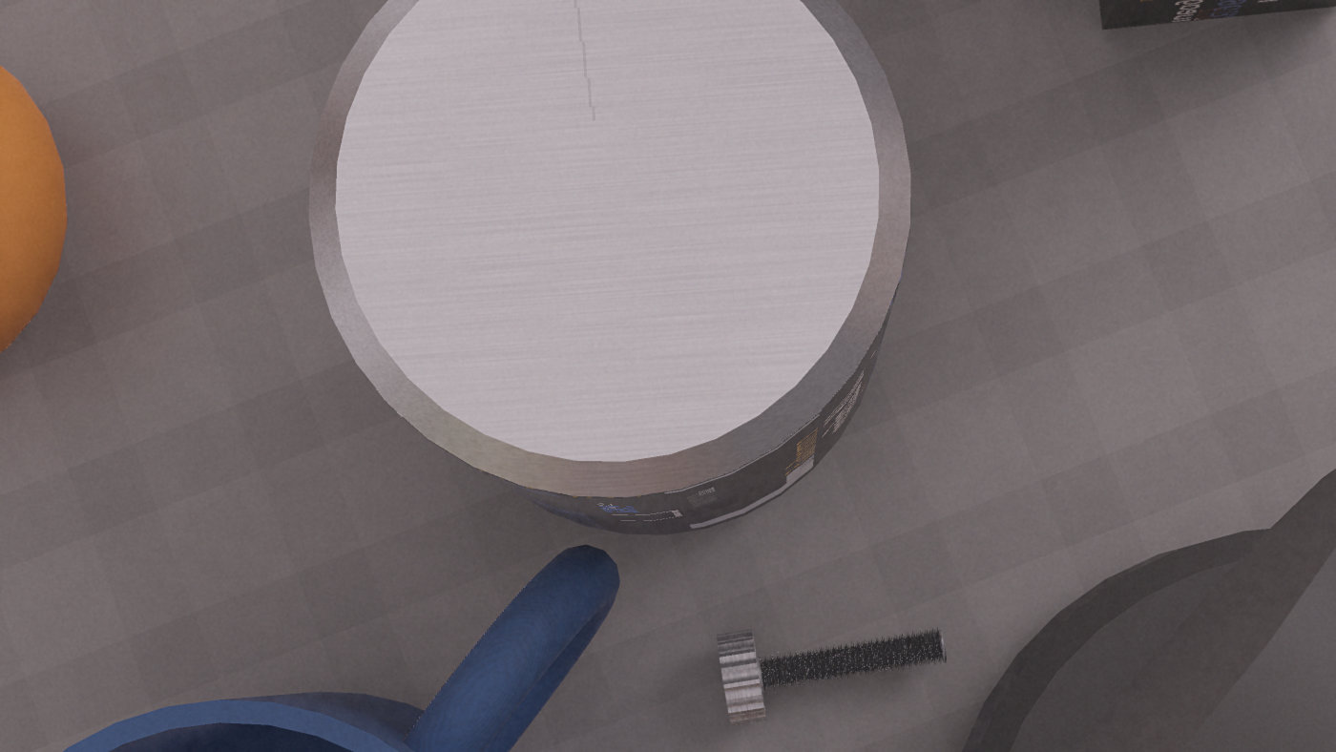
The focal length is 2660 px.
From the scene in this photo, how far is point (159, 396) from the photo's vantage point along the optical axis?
0.433m

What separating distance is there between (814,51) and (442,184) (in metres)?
0.048

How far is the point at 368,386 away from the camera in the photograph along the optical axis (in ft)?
1.415

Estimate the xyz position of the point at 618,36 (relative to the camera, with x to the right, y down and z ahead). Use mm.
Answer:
(-6, -41, 323)

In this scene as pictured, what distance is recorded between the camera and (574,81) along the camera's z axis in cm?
32.3

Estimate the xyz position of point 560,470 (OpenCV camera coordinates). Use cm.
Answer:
(-1.3, 1.1, 31.9)

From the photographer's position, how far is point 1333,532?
28.7 centimetres

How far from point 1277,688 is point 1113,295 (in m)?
0.163

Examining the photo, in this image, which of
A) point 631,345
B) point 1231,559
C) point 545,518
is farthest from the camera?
point 545,518

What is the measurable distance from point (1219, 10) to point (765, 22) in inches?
5.08

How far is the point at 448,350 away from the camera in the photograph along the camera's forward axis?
1.050 feet

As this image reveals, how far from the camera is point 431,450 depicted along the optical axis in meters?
0.430

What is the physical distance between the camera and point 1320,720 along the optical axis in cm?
27.1

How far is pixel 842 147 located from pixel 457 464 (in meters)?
0.129

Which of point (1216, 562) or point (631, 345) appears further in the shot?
point (1216, 562)

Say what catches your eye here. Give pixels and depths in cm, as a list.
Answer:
- can (615,241): 32.0 cm

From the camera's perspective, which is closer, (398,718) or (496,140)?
(496,140)

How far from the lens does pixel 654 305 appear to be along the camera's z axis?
12.58 inches
